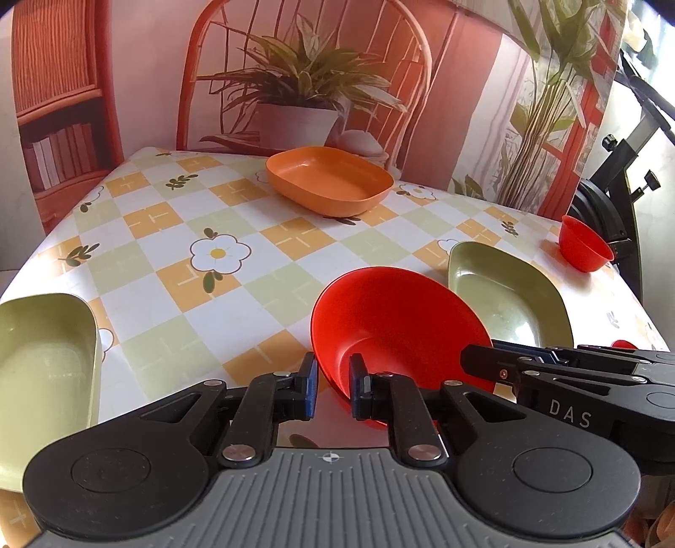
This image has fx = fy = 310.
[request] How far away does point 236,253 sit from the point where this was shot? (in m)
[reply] 0.29 metres.
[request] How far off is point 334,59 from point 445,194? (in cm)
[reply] 29 centimetres.
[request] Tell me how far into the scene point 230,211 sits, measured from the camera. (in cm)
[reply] 33 centimetres.
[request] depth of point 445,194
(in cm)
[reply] 49 centimetres.
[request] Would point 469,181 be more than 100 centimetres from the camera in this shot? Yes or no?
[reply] No.
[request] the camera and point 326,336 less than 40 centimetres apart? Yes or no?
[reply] Yes.
